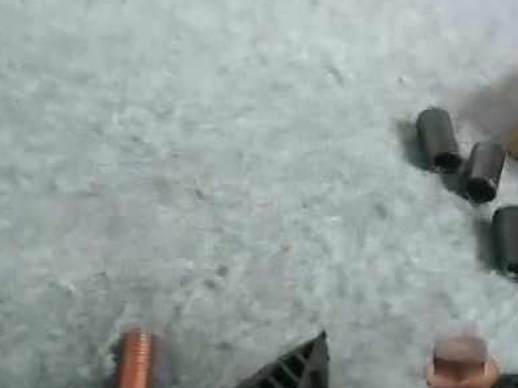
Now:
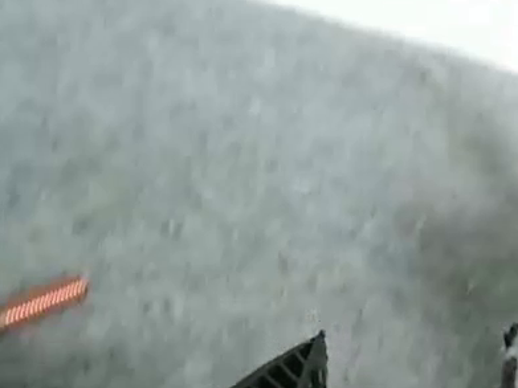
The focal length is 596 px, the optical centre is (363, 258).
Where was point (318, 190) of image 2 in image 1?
[55, 83]
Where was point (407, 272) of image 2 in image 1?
[176, 152]
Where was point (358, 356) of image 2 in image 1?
[124, 250]
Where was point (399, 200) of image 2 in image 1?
[159, 79]
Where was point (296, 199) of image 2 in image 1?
[27, 98]
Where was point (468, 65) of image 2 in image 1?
out of view
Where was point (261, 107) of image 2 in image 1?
out of view
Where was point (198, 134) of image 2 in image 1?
out of view
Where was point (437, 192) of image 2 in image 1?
[205, 64]
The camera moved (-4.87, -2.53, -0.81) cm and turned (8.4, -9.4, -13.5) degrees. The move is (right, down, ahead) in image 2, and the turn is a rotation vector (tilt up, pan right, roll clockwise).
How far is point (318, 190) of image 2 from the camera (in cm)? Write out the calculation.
In image 1: (55, 83)
Lens distortion: small
Without the rotation = (55, 83) rotated by (-8.4, 9.4, 13.5) degrees = (212, 132)
Parallax in x = 212 - 318 = -106 px
Pixels from centre = 212 - 363 = -151 px
Depth = (focal length · move right - pixels from centre · move ahead) / parallax = (596 · (-4.87) - (-151) · (-0.81)) / (-106) = (-2902.52 - 122.31) / (-106) = -3024.83 / (-106) = 28.5 cm
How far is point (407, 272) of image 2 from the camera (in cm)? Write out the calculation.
In image 1: (176, 152)
Lens distortion: small
Without the rotation = (176, 152) rotated by (-8.4, 9.4, 13.5) degrees = (299, 215)
Parallax in x = 299 - 407 = -108 px
Pixels from centre = 299 - 363 = -64 px
Depth = (focal length · move right - pixels from centre · move ahead) / parallax = (596 · (-4.87) - (-64) · (-0.81)) / (-108) = (-2902.52 - 51.84) / (-108) = -2954.36 / (-108) = 27.4 cm
